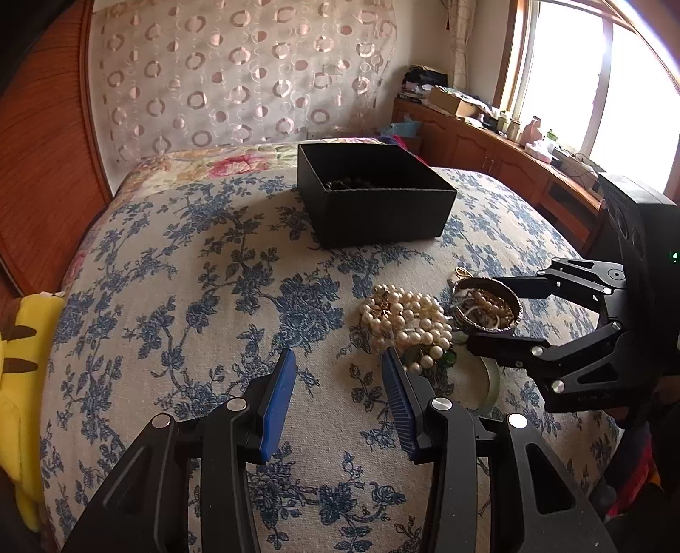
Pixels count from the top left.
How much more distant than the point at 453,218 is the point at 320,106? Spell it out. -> One hundred forty-one centimetres.
